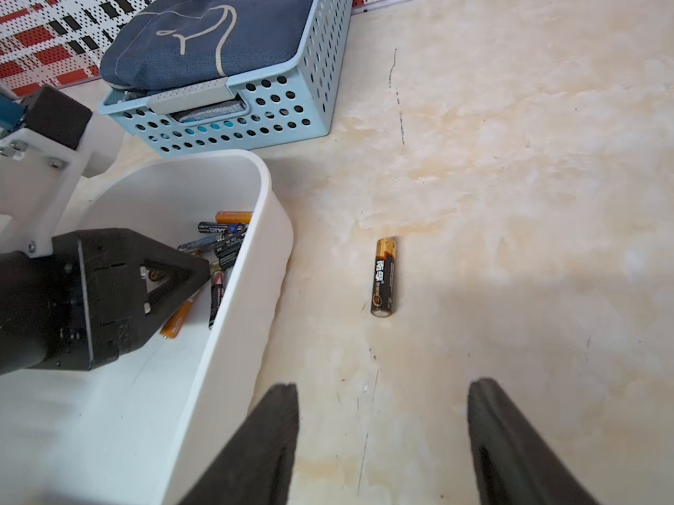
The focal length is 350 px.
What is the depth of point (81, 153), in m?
0.21
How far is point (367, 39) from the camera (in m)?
0.44
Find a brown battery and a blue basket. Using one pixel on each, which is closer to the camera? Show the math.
Brown battery: pixel (383, 286), depth ≈ 23.4 cm
Blue basket: pixel (286, 96), depth ≈ 31.1 cm
Depths: 23.4 < 31.1
Answer: brown battery
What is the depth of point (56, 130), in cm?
20.0
